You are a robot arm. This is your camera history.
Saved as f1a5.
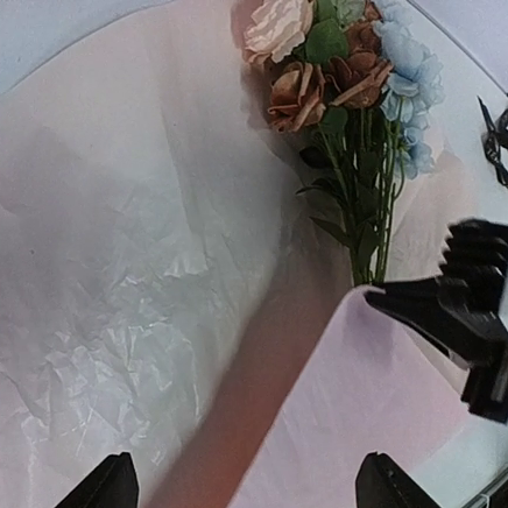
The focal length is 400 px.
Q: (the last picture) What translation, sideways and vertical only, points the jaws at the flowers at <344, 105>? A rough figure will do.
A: Right by 2 in, up by 3 in.
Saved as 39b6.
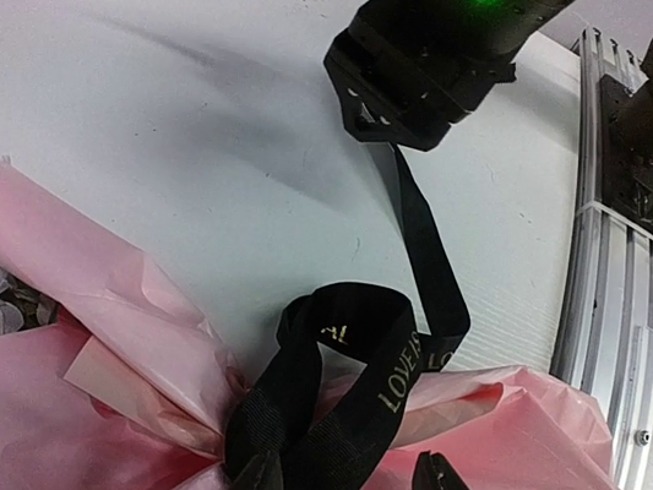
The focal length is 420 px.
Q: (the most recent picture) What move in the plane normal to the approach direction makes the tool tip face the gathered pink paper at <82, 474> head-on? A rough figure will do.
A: Left by 4 in, down by 1 in.
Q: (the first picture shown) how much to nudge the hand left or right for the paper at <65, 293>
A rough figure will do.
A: Left by 4 in.
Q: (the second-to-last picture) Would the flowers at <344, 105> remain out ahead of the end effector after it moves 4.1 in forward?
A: Yes.
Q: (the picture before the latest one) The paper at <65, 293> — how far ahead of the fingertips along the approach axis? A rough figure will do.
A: Around 4 in.
